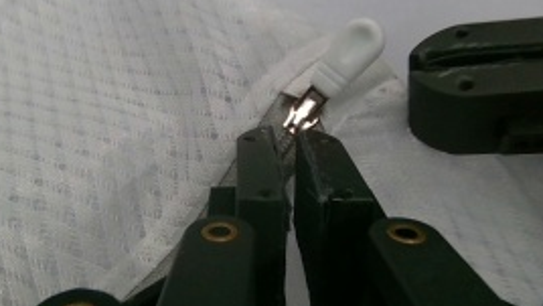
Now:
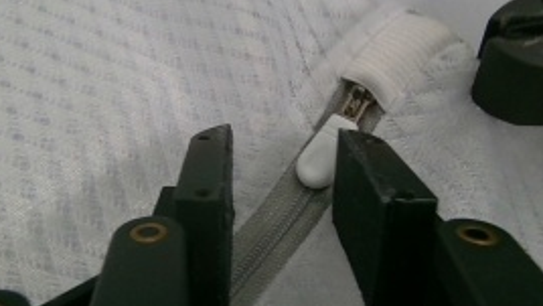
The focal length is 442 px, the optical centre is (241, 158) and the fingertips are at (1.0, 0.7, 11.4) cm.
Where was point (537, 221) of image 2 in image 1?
[488, 250]
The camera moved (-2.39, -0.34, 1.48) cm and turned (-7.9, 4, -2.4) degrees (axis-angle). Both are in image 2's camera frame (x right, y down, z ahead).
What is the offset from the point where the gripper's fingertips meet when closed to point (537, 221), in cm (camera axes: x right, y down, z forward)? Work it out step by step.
Match in image 1: (488, 250)
Lens distortion: small
Corrected for the turn = (488, 250) rotated by (7.9, -4, 2.4) degrees = (442, 195)
Parallax in x = 442 - 537 = -95 px
Pixels from centre = 442 - 241 = 201 px
Depth = (focal length * move right - pixels from centre * move ahead) / parallax = (442 * (-2.39) - 201 * 1.48) / (-95) = (-1056.38 - 297.48) / (-95) = -1353.86 / (-95) = 14.3 cm
Right of the camera = (x - centre x) * depth / focal length = (537 - 241) * 14.3 / 442 = 9.6 cm
Down from the camera = (y - centre y) * depth / focal length = (221 - 158) * 14.3 / 442 = 2.0 cm
Offset = (right, down, depth) - fingertips = (9.6, 2.0, 14.3) - (1.0, 0.7, 11.4) = (8.6, 1.3, 2.9) cm
Between the fingers? no
